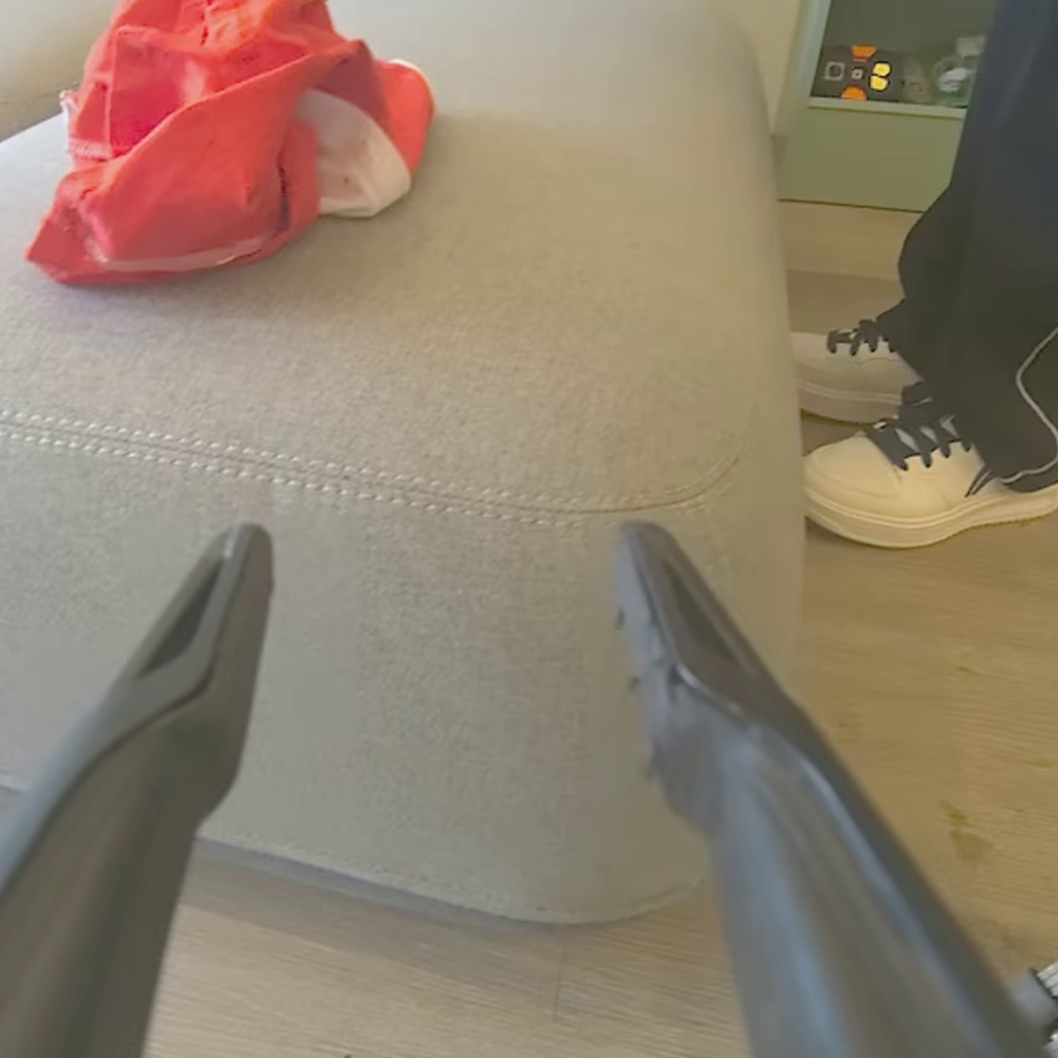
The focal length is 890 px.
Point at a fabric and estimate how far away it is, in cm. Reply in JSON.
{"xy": [244, 116], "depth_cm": 33.7}
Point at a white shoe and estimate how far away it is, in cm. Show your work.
Location: (901, 486)
Endpoints: (911, 403), (945, 538)
Size in the image = √((945 - 911)² + (538 - 403)²) = 139 px
Physical size ≈ 12.8 cm
Distance = focal length × physical size / size in the image = 890 × 12.8 / 139 = 82.0 cm
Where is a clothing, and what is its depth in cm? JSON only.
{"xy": [1015, 324], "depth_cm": 72.1}
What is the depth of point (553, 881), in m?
0.39
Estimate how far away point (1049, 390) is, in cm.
73.2
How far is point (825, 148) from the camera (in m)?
1.54
